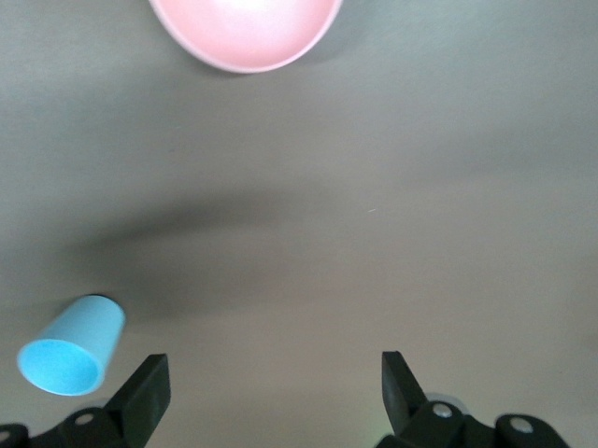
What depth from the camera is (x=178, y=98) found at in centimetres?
32.1

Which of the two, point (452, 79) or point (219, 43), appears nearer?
point (219, 43)

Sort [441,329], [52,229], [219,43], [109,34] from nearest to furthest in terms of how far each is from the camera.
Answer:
[219,43]
[109,34]
[52,229]
[441,329]

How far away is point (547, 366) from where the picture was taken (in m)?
0.48

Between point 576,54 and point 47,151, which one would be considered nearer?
point 576,54

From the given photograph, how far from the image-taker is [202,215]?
0.37 meters

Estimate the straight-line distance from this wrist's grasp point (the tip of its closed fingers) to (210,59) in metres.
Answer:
0.20

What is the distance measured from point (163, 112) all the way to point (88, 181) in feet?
0.35

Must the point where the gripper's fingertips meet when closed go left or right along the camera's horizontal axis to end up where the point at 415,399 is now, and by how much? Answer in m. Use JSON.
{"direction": "right", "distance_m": 0.047}

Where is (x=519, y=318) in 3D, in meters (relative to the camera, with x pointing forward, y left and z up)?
(0.442, -0.269, -0.115)

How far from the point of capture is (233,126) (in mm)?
333

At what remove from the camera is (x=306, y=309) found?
431 millimetres

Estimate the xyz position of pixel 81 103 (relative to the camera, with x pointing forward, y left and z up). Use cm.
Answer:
(32.1, 19.7, 11.0)

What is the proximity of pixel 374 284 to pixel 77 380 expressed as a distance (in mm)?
331

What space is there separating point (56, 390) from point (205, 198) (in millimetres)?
245

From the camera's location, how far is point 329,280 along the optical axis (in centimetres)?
41.2

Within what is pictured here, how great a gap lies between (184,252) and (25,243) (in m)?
0.17

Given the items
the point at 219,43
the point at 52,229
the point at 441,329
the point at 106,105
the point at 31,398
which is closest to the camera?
the point at 219,43

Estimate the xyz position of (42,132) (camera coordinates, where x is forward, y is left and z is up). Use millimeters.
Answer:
(332, 240, 87)

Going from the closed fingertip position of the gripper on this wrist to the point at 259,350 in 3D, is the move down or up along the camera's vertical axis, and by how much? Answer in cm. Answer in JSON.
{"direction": "down", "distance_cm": 10.0}

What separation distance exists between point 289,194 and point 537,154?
0.804 feet

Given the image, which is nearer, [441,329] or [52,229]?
[52,229]

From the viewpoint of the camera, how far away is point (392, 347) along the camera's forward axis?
0.46 meters

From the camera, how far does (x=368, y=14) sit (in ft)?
0.96

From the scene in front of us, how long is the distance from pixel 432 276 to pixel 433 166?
13.2 centimetres

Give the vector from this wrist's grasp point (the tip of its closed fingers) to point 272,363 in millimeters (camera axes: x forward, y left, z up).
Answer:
(307, 27, -121)

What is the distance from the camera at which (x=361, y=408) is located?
51.3 centimetres
